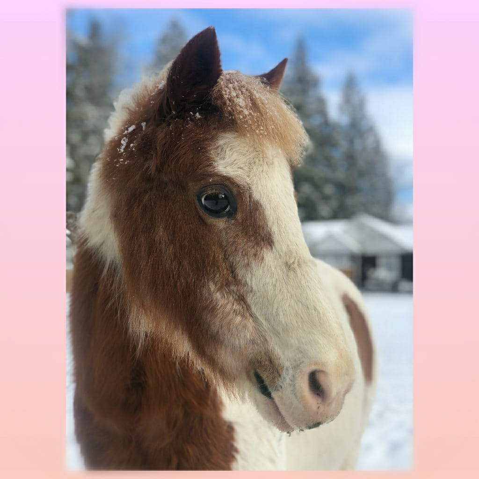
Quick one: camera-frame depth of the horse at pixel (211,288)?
Maybe 108.3cm.

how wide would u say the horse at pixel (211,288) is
Looks like 46.9cm.

